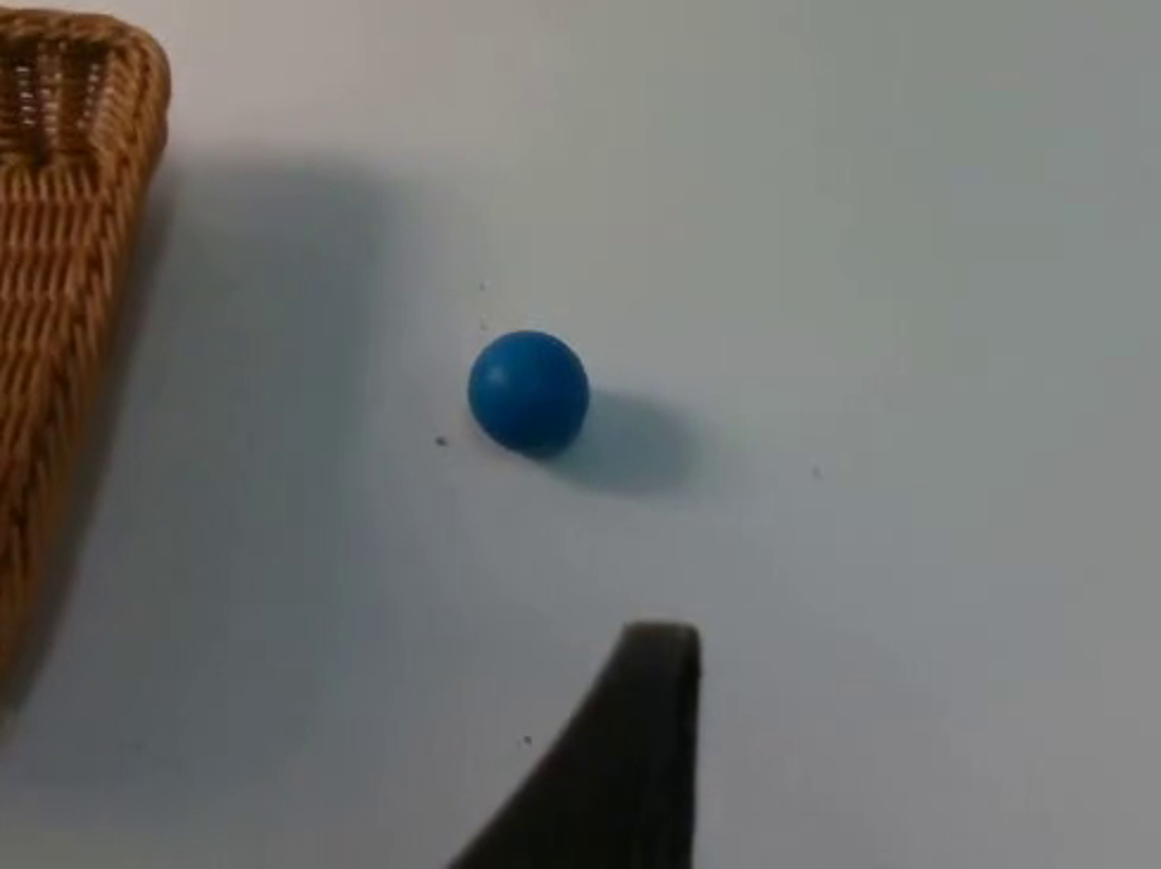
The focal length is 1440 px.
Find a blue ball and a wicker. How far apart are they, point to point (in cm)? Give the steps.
Blue ball: pixel (530, 388), depth ~ 50.6 cm
Wicker: pixel (81, 74), depth ~ 54.9 cm
Difference across the image ~ 21.0 cm
Depth difference = 54.9 - 50.6 = 4.3 cm
Distance = sqrt(difference across the image**2 + depth difference**2) = sqrt(21.0**2 + 4.3**2) = 21.4 cm
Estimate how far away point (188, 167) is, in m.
0.600
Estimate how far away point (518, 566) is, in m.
0.502
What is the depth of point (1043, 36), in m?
0.735
